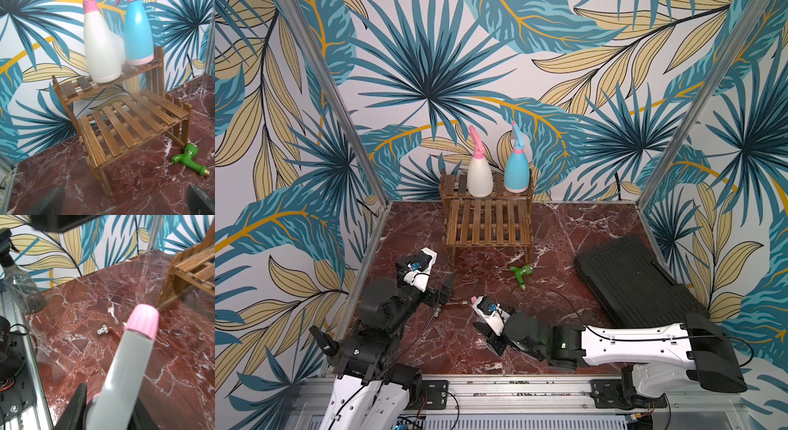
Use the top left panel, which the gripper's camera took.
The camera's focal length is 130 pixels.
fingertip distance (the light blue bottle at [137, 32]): 34.7 centimetres.
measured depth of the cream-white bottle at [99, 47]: 28.6 centimetres.
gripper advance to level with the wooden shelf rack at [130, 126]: 26.7 centimetres.
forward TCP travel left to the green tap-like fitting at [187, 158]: 24.8 centimetres.
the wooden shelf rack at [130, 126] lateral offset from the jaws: Right 1.6 centimetres.
